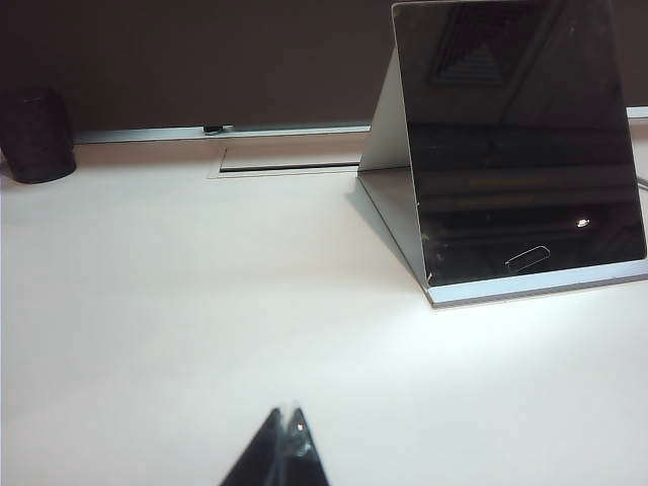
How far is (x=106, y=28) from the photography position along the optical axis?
1.906ft

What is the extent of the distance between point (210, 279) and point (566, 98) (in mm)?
330

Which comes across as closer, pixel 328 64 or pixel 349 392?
pixel 349 392

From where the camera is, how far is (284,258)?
39.9 centimetres

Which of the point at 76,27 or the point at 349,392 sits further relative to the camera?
the point at 76,27

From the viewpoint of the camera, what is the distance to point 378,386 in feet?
0.910

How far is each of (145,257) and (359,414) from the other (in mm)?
244

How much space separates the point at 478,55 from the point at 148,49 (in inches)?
17.27

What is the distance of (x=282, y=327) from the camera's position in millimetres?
322

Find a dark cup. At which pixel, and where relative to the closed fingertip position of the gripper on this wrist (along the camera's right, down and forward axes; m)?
(37, 136), offset (-0.327, -0.169, 0.416)

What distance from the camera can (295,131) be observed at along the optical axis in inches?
27.08

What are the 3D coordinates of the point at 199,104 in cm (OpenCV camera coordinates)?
(-18.6, -19.9, 65.3)

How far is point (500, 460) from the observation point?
236 millimetres

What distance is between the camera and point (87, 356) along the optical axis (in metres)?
0.300

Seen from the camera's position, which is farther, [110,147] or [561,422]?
[110,147]

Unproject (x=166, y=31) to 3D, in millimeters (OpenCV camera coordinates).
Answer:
(-210, -273, 589)

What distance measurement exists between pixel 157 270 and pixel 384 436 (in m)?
0.236

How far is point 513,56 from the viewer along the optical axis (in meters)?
0.371
